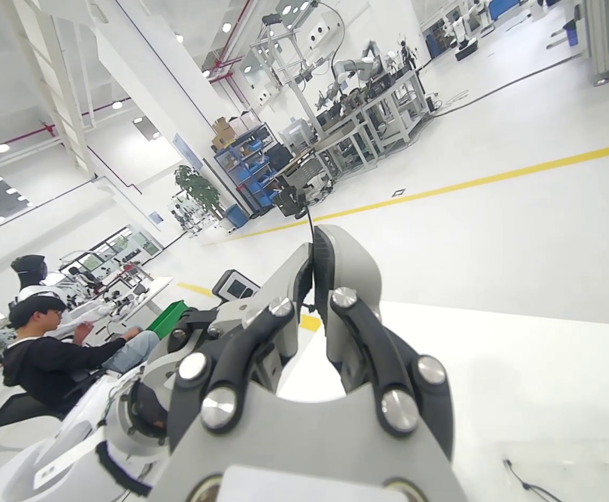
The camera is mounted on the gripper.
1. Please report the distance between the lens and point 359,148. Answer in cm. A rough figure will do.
359 cm
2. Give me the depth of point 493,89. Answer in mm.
3091 mm
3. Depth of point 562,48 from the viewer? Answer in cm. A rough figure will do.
278 cm
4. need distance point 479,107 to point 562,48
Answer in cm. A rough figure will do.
125 cm
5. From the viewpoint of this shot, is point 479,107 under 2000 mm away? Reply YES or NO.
NO
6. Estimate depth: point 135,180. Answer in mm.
6562 mm
